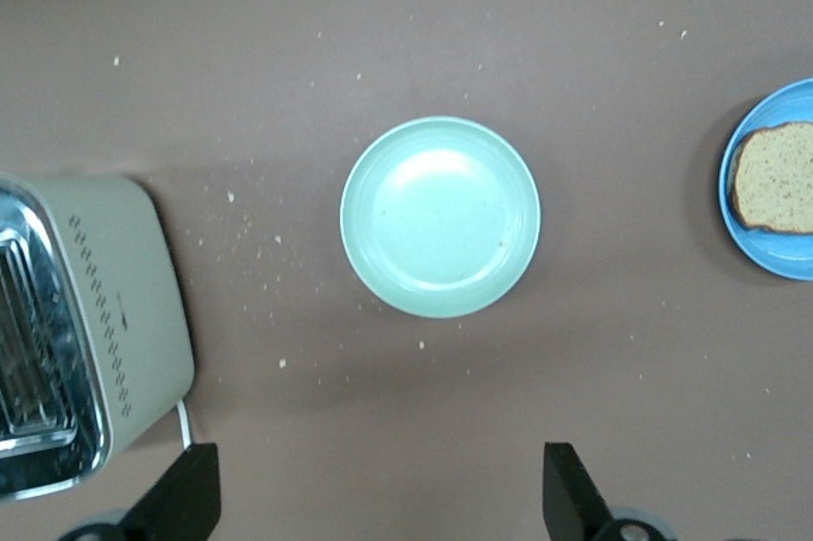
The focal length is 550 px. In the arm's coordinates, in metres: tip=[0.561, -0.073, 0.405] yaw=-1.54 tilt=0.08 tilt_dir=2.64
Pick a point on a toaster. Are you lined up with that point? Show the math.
Toaster: pixel (47, 325)
Going straight down, the gripper lands at: (424, 245)
Gap right in the image ≈ -0.273 m
Gap up in the image ≈ -0.028 m
Image right, in the arm's axes = (cos(yaw), sin(yaw)) = (cos(-1.54), sin(-1.54)) = (0.031, -1.000)
Image up, in the arm's axes = (-sin(yaw), cos(yaw)) = (1.000, 0.031)
Move = gap right * image right + gap up * image up = -0.273 * (0.031, -1.000) + (-0.028) * (1.000, 0.031) = (-0.036, 0.272) m
Target = tip + move = (0.561, -0.073) + (-0.036, 0.272) = (0.525, 0.199) m
Distance to move = sqrt((-0.036)^2 + 0.272^2) = 0.274 m
Lined up (within 0.02 m)? 0.274 >= 0.02, so no
